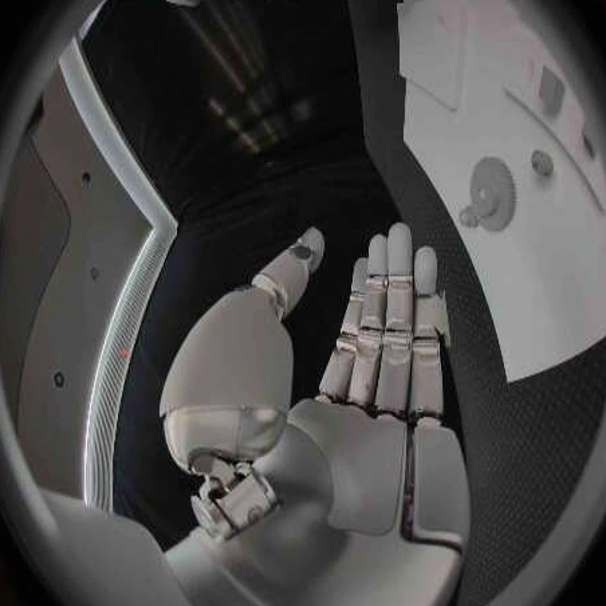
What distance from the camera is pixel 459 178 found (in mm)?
159

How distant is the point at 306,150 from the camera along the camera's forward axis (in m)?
1.130

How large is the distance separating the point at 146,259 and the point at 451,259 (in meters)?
1.711

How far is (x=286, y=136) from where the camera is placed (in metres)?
1.043

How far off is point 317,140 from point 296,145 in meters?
0.146

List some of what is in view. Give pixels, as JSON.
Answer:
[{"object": "gear", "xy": [492, 185]}, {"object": "board", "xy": [563, 282]}]

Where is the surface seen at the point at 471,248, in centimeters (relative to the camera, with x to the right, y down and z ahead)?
(21.5, -5.5, 17.0)

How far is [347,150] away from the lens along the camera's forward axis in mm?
989

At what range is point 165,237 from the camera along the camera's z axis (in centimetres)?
124.1

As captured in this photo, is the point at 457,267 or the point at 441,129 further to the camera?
the point at 457,267

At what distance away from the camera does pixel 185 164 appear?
1056 millimetres

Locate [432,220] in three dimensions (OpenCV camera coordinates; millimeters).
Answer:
(228, -116, 262)

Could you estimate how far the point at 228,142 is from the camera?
3.344 feet

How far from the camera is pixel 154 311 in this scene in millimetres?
1089

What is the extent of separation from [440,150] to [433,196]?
2.69 inches

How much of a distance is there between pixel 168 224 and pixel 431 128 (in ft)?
5.697

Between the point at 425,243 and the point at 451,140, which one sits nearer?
the point at 451,140

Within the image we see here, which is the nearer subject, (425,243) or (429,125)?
(429,125)
